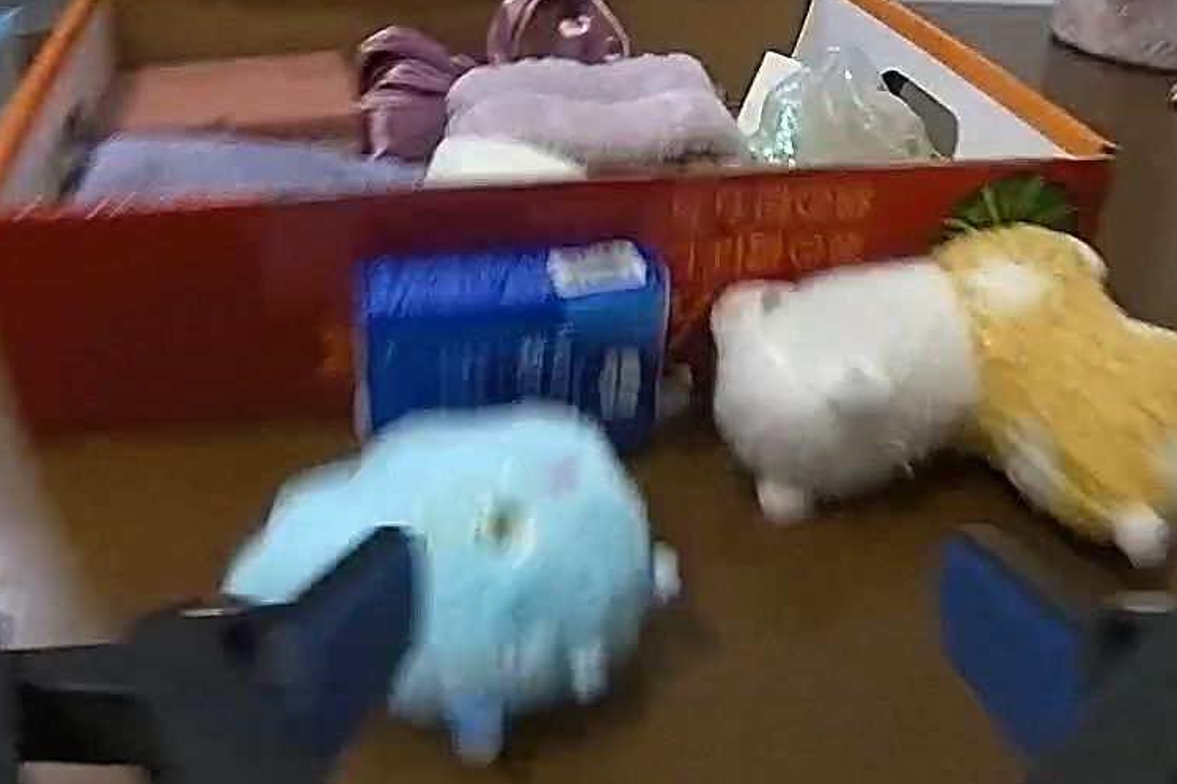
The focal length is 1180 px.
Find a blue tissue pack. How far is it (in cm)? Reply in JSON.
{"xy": [517, 335], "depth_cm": 26.8}
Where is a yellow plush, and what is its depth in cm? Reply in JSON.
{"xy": [1099, 390], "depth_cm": 26.8}
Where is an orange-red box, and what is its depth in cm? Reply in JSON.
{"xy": [533, 233], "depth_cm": 28.4}
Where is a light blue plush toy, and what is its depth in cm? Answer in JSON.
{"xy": [502, 564], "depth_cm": 21.0}
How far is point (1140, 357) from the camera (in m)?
0.27
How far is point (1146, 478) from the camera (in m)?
0.26
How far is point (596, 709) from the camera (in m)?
0.22
